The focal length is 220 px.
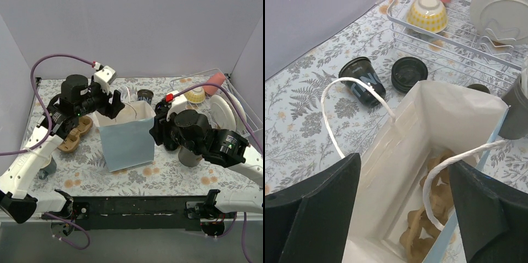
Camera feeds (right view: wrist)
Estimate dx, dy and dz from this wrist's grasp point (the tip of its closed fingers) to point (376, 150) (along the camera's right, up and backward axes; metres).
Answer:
(-0.029, -0.003, -0.111)

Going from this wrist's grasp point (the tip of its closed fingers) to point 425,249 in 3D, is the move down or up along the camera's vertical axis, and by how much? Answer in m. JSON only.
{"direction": "down", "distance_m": 0.206}

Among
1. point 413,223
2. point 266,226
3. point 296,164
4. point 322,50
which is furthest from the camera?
point 322,50

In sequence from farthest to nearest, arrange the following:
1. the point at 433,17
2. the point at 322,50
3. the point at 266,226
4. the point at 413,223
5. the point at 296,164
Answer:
the point at 322,50, the point at 433,17, the point at 296,164, the point at 413,223, the point at 266,226

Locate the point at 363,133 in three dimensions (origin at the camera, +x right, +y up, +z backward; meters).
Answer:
(-0.079, -0.005, -0.523)

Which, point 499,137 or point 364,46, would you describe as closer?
point 499,137

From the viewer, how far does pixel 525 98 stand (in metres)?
0.377

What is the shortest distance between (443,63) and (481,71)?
0.105 m

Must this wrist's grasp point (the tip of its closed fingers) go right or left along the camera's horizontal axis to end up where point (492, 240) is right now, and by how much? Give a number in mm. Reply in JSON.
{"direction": "right", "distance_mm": 29}

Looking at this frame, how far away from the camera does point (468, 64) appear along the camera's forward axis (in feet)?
1.926

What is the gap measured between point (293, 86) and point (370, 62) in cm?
21.9

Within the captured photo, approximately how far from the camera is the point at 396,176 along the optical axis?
35.1cm

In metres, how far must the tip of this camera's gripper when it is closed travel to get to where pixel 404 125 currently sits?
0.142

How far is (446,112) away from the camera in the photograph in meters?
0.304

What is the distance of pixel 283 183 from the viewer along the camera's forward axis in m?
0.485

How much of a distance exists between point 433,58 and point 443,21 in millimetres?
103

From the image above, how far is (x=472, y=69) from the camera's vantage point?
1.905 ft

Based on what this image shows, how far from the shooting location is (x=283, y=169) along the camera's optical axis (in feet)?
1.629

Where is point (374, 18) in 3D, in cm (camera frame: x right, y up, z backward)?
(-6.7, 34.0, -65.2)

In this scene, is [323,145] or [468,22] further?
[468,22]

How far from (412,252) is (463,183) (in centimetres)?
34.7

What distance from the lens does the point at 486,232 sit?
0.257 feet

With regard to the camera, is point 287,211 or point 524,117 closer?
point 287,211

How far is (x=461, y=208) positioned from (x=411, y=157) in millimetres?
257

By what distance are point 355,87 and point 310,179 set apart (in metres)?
0.421

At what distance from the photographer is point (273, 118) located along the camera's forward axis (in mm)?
543

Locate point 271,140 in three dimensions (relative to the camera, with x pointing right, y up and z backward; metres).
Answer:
(-0.299, -0.023, -0.522)
